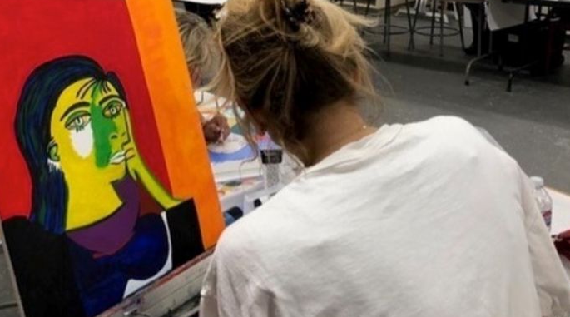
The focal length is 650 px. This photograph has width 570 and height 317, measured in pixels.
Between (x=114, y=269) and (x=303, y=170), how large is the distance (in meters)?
0.36

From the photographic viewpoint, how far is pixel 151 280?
109 centimetres

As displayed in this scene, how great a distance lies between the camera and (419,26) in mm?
6266

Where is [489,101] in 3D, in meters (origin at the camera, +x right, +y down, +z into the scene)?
(1.31, -0.37, 4.16)

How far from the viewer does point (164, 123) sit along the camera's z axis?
44.5 inches

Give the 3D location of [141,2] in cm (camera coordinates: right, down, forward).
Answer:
(-25, -27, 112)

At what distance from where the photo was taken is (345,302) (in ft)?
2.47

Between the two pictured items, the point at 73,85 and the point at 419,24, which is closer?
the point at 73,85

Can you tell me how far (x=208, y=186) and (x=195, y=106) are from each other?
151mm

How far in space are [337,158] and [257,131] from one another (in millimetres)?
183

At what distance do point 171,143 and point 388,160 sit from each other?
455mm

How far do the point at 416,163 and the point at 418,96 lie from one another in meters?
3.60

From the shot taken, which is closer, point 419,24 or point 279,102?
point 279,102

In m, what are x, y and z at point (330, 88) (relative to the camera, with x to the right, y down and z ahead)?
(0.06, -0.10, 0.91)

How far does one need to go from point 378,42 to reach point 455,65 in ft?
3.11

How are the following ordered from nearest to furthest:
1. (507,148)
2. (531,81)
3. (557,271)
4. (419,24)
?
(557,271), (507,148), (531,81), (419,24)

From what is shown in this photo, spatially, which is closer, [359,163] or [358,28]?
[359,163]

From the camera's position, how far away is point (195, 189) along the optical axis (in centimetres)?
119

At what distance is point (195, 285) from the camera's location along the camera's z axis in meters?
1.14

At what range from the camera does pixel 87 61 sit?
1.03 meters

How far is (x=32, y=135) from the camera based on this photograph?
957 mm

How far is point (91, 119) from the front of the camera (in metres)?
1.03

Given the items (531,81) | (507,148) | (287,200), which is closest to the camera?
(287,200)
